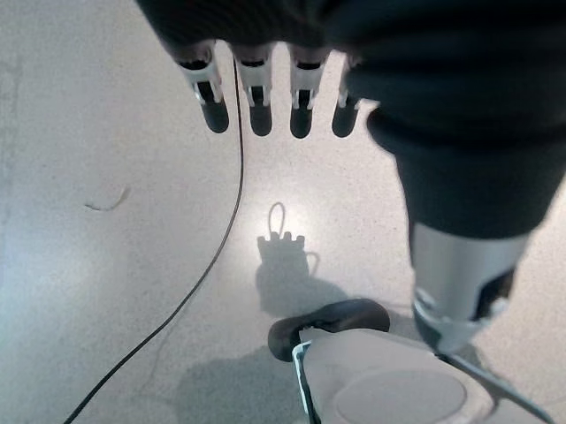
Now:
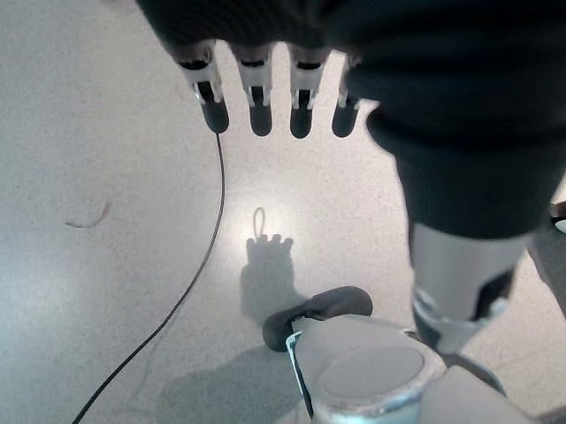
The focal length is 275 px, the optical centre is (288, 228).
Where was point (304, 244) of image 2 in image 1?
[320, 248]
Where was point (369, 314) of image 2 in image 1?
[387, 330]
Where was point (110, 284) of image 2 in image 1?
[121, 270]
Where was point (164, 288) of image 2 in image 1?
[172, 279]
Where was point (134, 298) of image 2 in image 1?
[143, 286]
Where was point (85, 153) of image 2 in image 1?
[110, 137]
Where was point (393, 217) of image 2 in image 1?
hidden
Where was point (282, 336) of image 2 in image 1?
[289, 345]
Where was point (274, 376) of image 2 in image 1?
[275, 384]
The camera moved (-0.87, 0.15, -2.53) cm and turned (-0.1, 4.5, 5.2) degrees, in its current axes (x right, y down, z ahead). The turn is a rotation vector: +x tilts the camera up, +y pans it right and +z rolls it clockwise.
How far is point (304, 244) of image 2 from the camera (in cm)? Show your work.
Same point in image 1: (320, 248)
Lens distortion: small
With the camera's turn undone = (320, 248) rotated by (0.1, -4.5, -5.2) degrees = (300, 245)
Disparity in x = 300 − 304 = -4 px, too small to triangulate
Estimated depth ≈ 50.6 cm
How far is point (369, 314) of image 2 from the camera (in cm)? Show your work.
Same point in image 1: (387, 330)
Lens distortion: small
With the camera's turn undone = (387, 330) rotated by (0.1, -4.5, -5.2) degrees = (372, 319)
Disparity in y = 319 − 314 = 5 px, too small to triangulate
Estimated depth ≈ 48.2 cm
